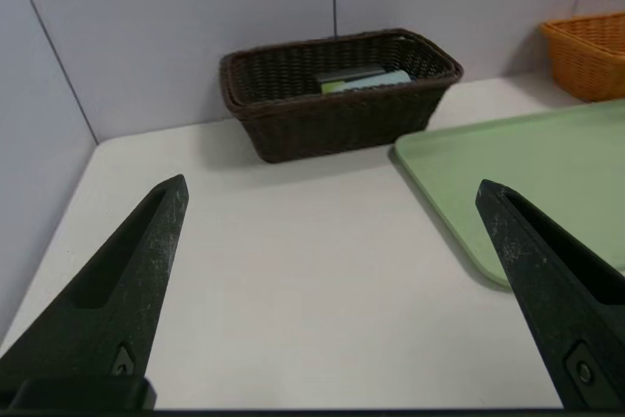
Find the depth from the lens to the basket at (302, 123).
470 mm
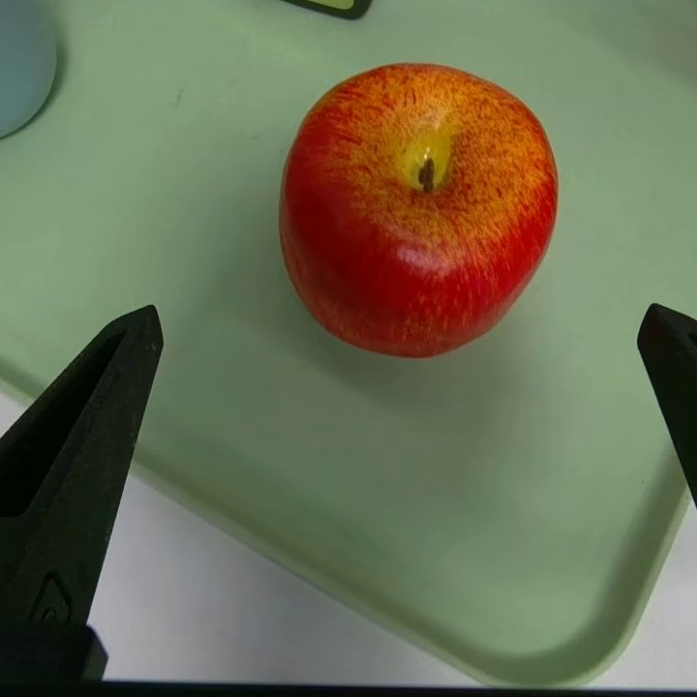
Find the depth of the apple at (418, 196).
151 mm
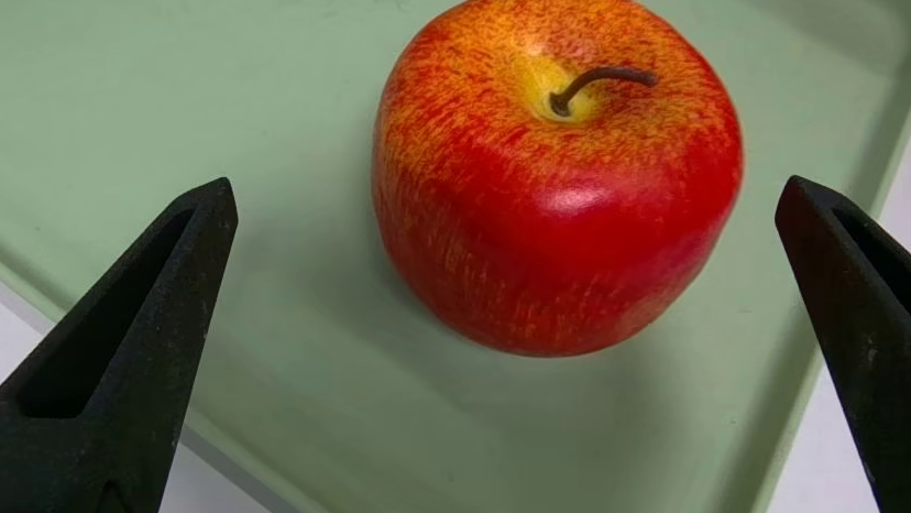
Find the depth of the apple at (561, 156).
126 mm
